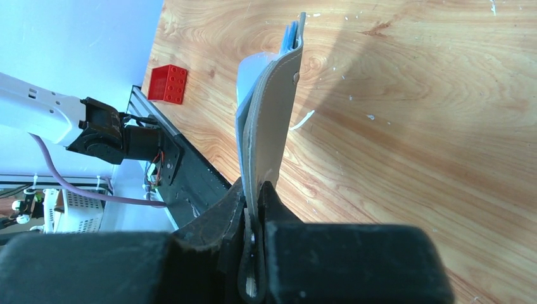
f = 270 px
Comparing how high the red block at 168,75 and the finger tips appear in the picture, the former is higher.
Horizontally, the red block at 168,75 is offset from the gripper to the left.
